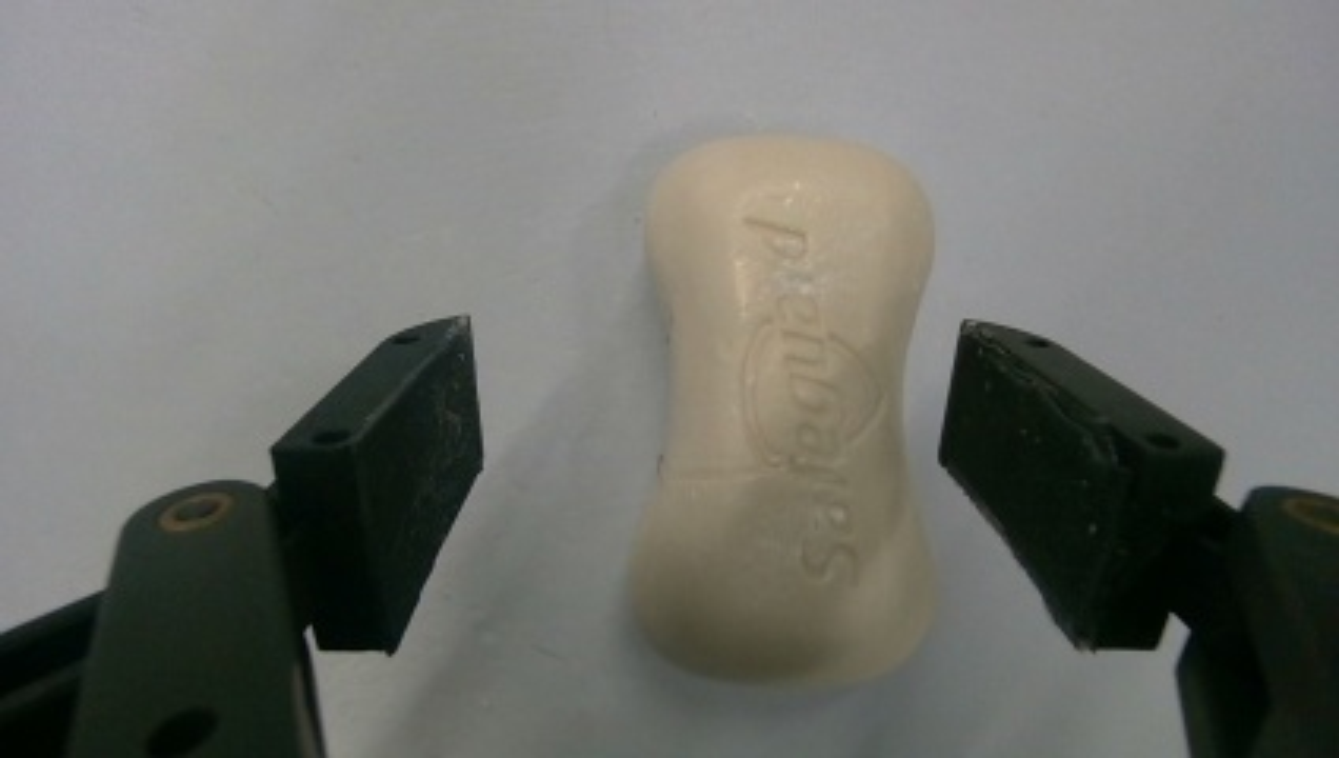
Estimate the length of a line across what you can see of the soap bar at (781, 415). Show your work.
True size ≈ 9.1 cm
Edges: (781, 137), (781, 683)
Size in the image = 683 − 137 = 546 px
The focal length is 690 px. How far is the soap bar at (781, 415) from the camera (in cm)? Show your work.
Depth = focal length × true size / size in the image = 690 × 9.1 / 546 = 11.5 cm
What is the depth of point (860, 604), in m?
0.11
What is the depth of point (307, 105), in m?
0.14
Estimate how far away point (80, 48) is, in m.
0.14
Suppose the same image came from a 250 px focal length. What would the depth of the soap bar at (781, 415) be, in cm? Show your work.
Depth = focal length × true size / size in the image = 250 × 9.1 / 546 = 4.2 cm
